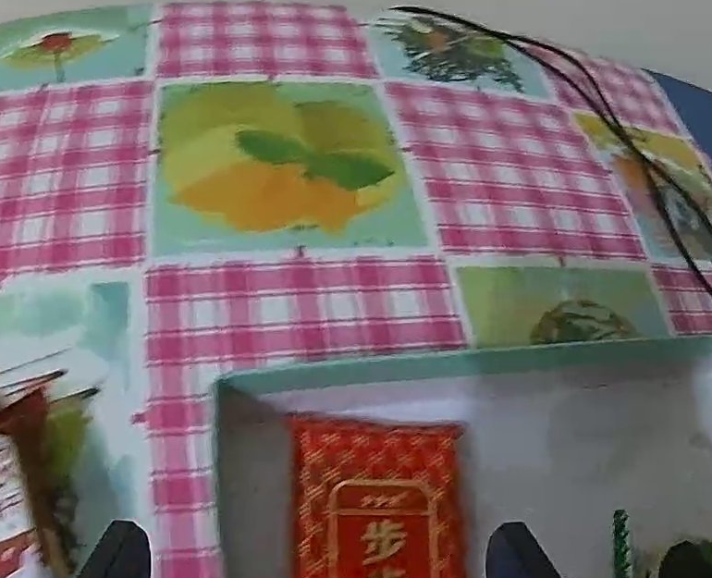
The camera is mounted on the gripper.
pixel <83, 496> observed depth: 6.2 inches
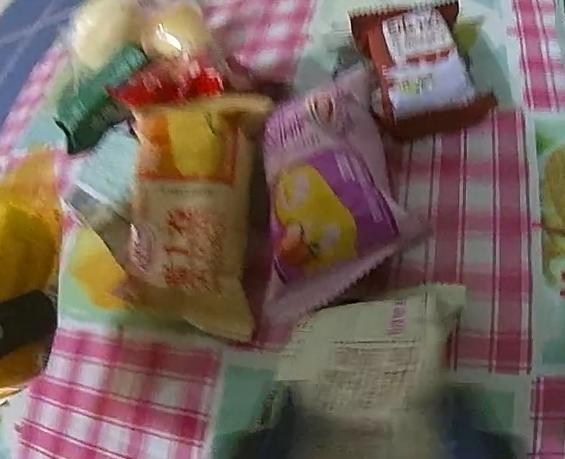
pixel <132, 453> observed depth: 7.3 inches
